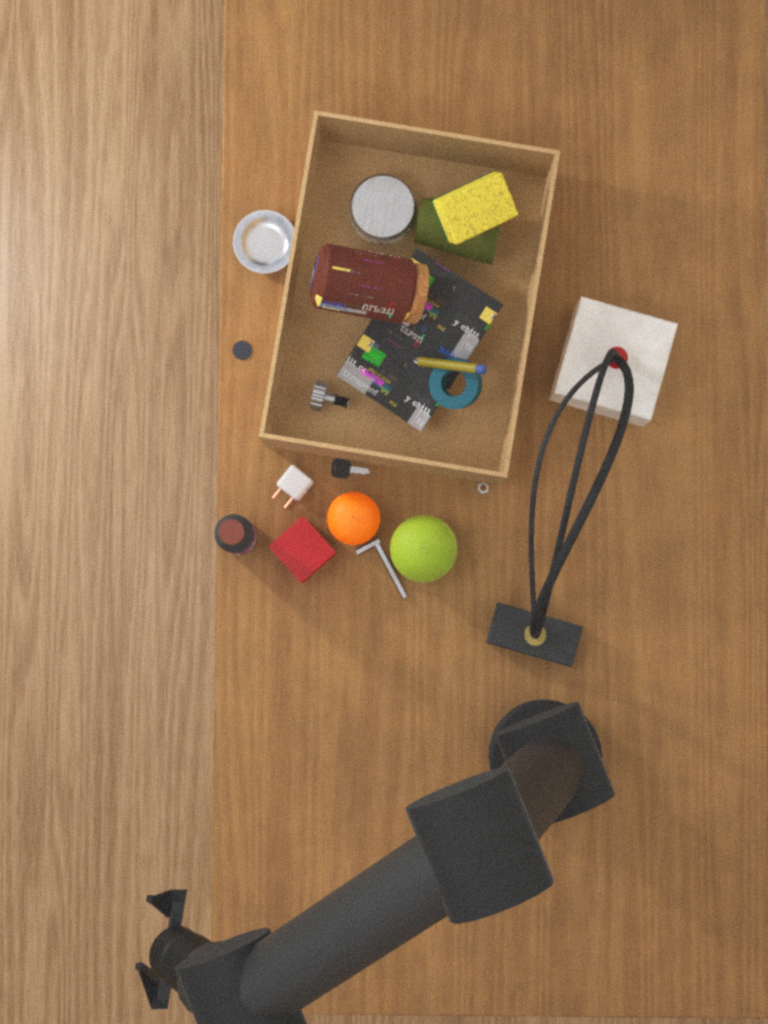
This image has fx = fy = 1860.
Going straight from the spot at pixel (608,982) to the can seen at (382,209) covers 100 centimeters.
Measured from the camera, the can seen at (382,209) is 231 centimeters away.
The scene depth at the bolt seen at (326,397) is 231 centimeters.
Along the camera's viewing axis, the key seen at (345,469) is 233 centimeters out.
distance from the bolt seen at (326,397) to the marker seen at (450,365) is roughly 17 centimeters
The distance separating the spot at pixel (340,881) and the key seen at (345,469) is roughly 51 centimeters.
The scene depth at the marker seen at (450,365) is 224 centimeters.
